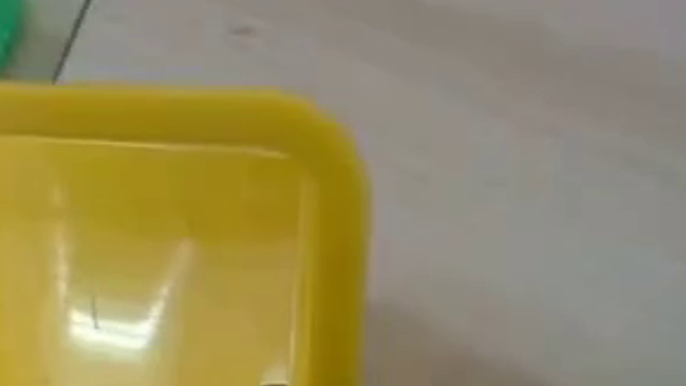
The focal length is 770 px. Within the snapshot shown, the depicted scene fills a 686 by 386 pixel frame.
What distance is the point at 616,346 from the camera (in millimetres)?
188

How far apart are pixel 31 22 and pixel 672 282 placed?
268 mm

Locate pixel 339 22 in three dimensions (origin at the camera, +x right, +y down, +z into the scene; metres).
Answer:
(-0.002, -0.048, 0.229)

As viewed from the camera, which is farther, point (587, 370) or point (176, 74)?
point (176, 74)

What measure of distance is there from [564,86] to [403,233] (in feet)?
0.174

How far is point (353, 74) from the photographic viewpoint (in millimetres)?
224

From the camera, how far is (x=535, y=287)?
19.6 centimetres

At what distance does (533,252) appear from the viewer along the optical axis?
198 millimetres

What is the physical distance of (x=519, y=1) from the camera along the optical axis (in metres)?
0.214

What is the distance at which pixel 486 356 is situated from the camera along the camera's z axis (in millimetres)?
196

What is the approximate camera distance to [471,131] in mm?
210

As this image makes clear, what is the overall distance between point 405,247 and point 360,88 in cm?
4.7

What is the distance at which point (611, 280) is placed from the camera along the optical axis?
191 mm

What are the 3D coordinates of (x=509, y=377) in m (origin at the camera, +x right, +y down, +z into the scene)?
(0.040, 0.046, 0.194)

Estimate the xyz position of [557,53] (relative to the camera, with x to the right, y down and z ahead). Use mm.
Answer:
(52, -34, 208)

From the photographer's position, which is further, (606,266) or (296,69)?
(296,69)

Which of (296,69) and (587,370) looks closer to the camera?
(587,370)

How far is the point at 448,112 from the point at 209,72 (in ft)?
0.248

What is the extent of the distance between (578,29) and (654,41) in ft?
0.057

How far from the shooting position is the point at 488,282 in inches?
7.88

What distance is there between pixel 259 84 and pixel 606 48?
9.3 cm
